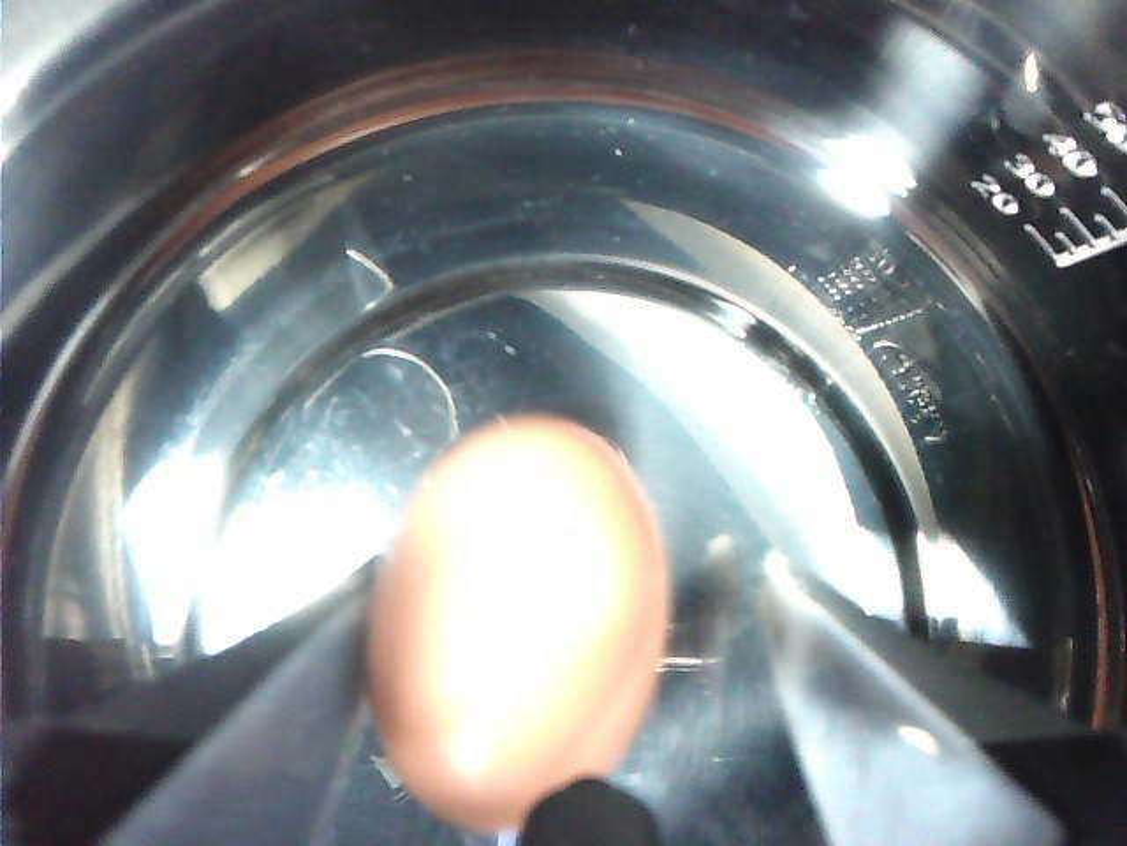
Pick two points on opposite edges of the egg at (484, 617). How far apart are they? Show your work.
Physical size ≈ 4.0 cm
Edge pixels: (372, 595), (660, 653)
Apparent size = √((660 − 372)² + (653 − 595)²) = 294 px
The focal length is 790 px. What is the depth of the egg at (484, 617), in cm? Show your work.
Depth = focal length × physical size / apparent size = 790 × 4.0 / 294 = 10.7 cm
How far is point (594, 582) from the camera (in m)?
0.103
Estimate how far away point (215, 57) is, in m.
0.106
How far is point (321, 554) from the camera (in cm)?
15.0
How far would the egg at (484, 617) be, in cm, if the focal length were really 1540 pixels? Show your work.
Depth = focal length × physical size / apparent size = 1540 × 4.0 / 294 = 21.0 cm
